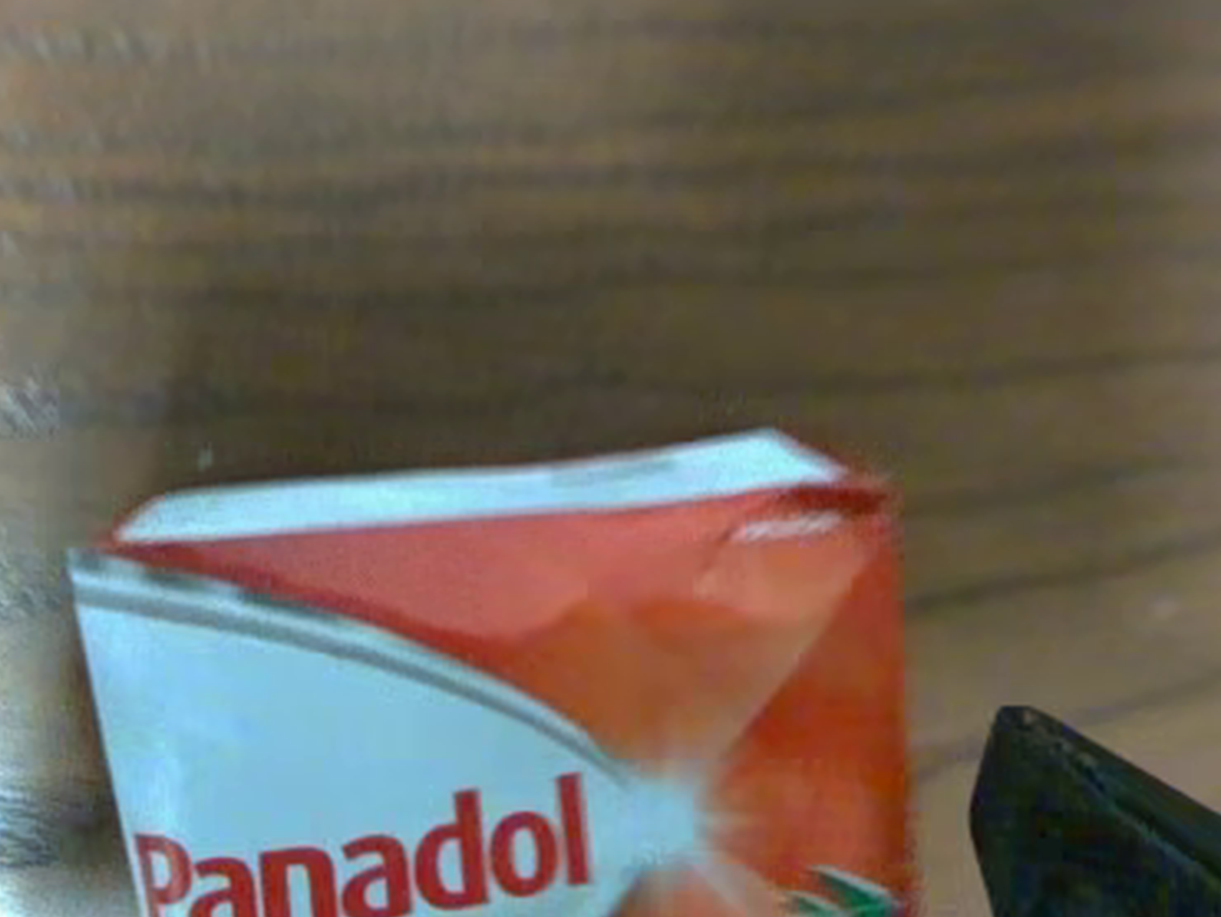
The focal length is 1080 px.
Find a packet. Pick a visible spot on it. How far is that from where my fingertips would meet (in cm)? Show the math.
Where the fingertips would meet: at (469, 790), depth ≈ 9.5 cm
Packet: at (499, 694), depth ≈ 8.2 cm
Forward = object depth − fingertip depth = 8.2 − 9.5 = -1.3 cm
Right of the fingertips ≈ 0.2 cm
Down from the fingertips ≈ -1.2 cm
Straight-line distance = √(forward² + right² + down²) = √((-1.3)² + 0.2² + (-1.2)²) = 1.8 cm
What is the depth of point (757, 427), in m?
0.12
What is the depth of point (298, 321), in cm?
11.9
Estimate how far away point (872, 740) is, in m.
0.09
